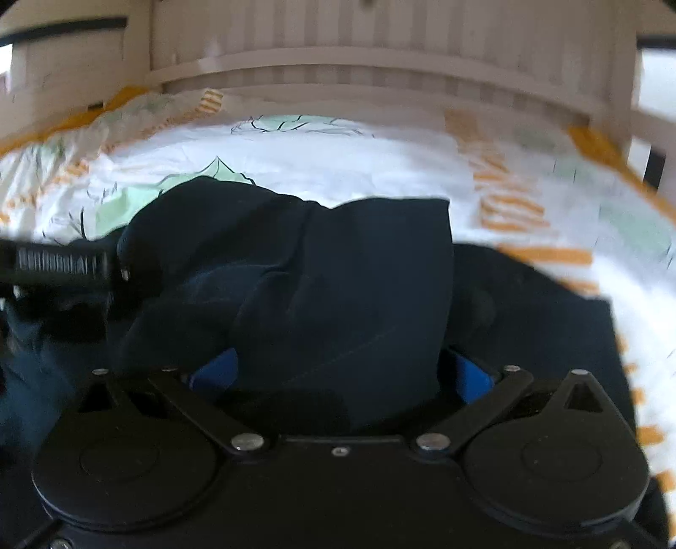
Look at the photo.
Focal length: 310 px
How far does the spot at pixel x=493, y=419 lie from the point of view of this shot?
Maybe 0.062 metres.
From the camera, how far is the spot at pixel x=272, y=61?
It's 0.891 metres away.
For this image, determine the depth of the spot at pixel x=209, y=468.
The spot at pixel x=209, y=468 sits about 0.046 metres away.
